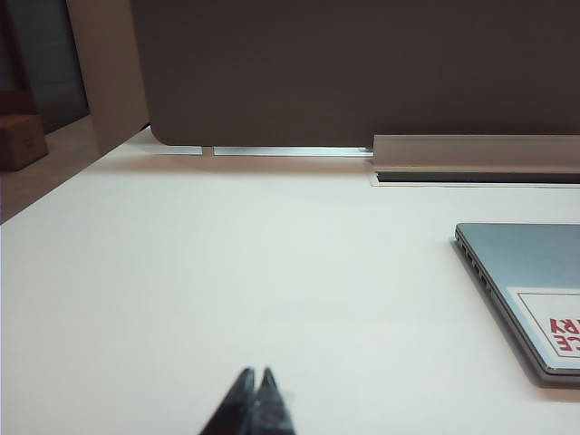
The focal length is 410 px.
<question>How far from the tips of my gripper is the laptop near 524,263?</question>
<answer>39.3 cm</answer>
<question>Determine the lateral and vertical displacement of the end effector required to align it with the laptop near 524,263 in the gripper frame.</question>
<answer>right by 23.1 cm, down by 15.8 cm</answer>
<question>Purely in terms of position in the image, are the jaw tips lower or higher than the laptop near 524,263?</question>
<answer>lower</answer>
